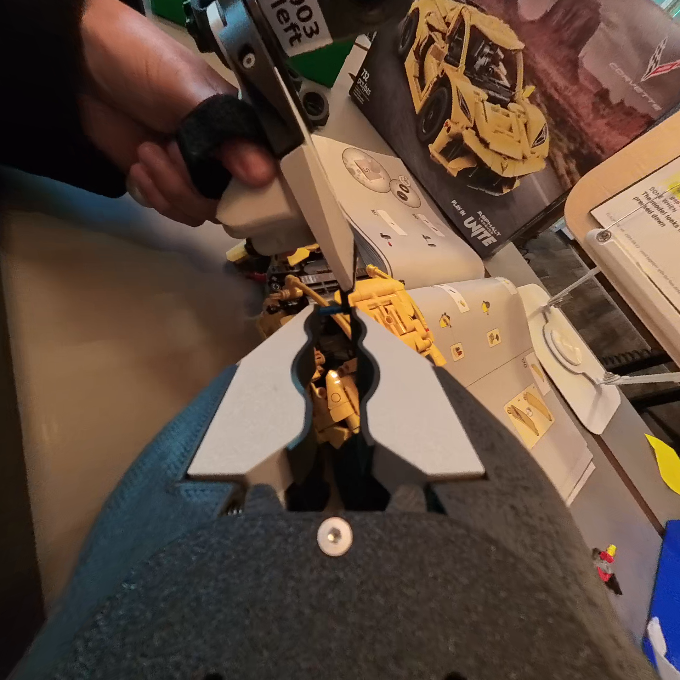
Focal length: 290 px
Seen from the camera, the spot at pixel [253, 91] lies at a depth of 122 millimetres.
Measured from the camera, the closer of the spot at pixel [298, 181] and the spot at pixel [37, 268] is the spot at pixel [298, 181].
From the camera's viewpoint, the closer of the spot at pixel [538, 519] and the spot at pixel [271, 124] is the spot at pixel [538, 519].
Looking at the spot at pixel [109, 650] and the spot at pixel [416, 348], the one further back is the spot at pixel [416, 348].
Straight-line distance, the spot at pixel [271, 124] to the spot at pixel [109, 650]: 158 millimetres.
